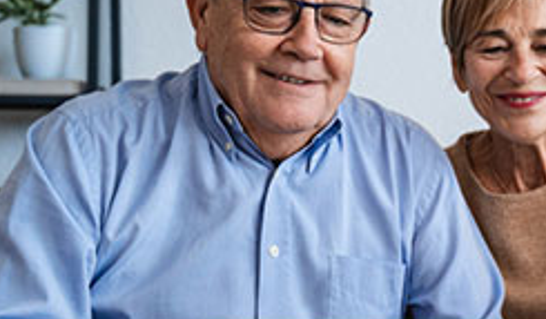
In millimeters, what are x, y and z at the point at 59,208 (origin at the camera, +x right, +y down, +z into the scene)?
(-249, 59, 1356)

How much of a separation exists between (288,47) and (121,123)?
0.77ft

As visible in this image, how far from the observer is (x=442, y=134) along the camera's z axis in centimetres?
264

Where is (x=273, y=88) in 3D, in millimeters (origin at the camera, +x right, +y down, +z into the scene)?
(1, -89, 1405)

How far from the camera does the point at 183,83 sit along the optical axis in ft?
4.96

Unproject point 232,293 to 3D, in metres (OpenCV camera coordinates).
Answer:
(-0.05, 0.16, 1.38)

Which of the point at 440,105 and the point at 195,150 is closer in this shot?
the point at 195,150

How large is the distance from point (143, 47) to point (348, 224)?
137 cm

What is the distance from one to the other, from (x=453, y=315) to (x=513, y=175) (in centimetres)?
32

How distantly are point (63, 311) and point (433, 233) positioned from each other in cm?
48

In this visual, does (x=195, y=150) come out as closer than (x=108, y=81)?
Yes

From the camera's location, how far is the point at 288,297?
1401 mm

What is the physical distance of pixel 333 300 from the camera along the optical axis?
1418 millimetres

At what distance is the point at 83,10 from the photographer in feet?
9.08

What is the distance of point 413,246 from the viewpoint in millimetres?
1475

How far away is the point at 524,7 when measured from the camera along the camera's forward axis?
1.57 m

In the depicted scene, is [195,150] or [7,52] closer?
[195,150]

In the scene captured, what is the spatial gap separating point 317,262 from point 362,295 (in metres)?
0.07

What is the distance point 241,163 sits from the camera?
1.44m

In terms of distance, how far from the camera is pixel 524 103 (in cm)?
156

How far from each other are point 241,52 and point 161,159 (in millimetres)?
170
